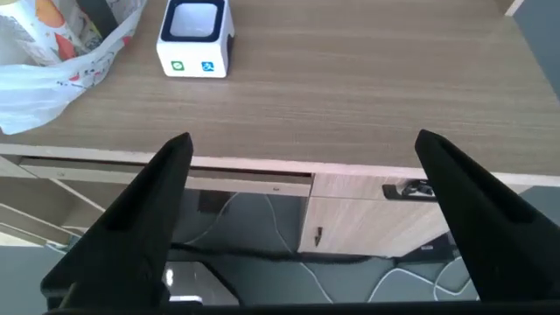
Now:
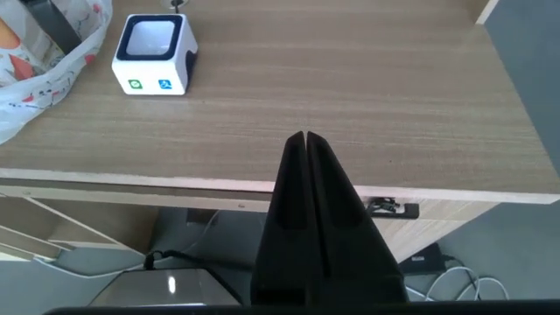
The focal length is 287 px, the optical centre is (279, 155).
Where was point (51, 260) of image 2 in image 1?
[62, 246]
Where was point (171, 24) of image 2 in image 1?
[214, 6]
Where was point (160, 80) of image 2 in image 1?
[203, 63]
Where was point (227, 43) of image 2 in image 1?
[261, 28]
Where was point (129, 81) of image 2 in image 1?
[172, 63]
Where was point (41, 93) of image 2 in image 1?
[86, 72]
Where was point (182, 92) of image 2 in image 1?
[224, 75]
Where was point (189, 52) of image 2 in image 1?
[229, 36]
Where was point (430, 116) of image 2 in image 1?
[466, 103]
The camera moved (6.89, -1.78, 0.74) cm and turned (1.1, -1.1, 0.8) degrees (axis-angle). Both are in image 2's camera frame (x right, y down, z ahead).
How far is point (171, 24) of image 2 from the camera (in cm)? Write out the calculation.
Same point in image 1: (214, 6)
Lens distortion: small
With the camera's turn undone = (214, 6) rotated by (-1.1, 1.1, -0.8) degrees = (218, 14)
Parallax in x = 218 - 171 = 47 px
Pixels from centre = 218 - 279 = -61 px
Depth = (focal length * move right - pixels from centre * move ahead) / parallax = (287 * 6.89 - (-61) * 0.74) / 47 = (1977.43 - (-45.14)) / 47 = 2022.57 / 47 = 43.0 cm
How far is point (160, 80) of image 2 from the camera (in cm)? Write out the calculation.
Same point in image 1: (203, 63)
Lens distortion: small
With the camera's turn undone = (203, 63) rotated by (-1.1, 1.1, -0.8) degrees = (208, 70)
Parallax in x = 208 - 160 = 48 px
Pixels from centre = 208 - 279 = -71 px
Depth = (focal length * move right - pixels from centre * move ahead) / parallax = (287 * 6.89 - (-71) * 0.74) / 48 = (1977.43 - (-52.54)) / 48 = 2029.97 / 48 = 42.3 cm
